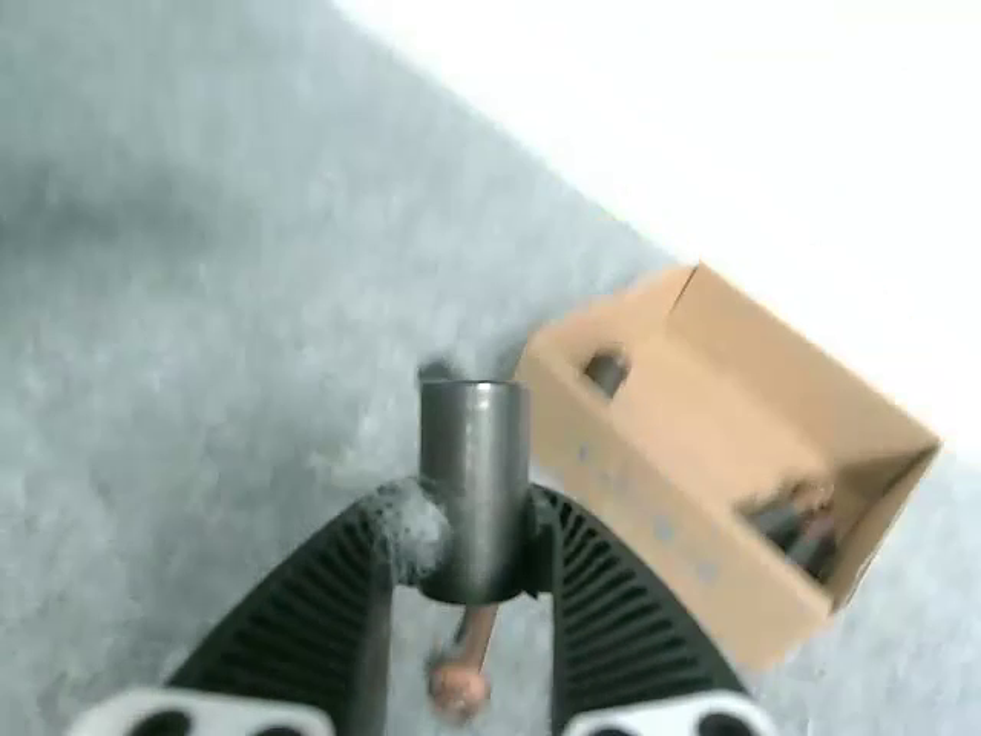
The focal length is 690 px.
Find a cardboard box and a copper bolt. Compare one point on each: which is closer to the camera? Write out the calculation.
Cardboard box: at (730, 407), depth ≈ 39.3 cm
Copper bolt: at (457, 683), depth ≈ 22.8 cm
Compare the depths: 22.8 < 39.3
Closer: copper bolt
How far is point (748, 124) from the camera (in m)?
0.434
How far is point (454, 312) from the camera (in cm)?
38.2
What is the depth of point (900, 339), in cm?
42.8
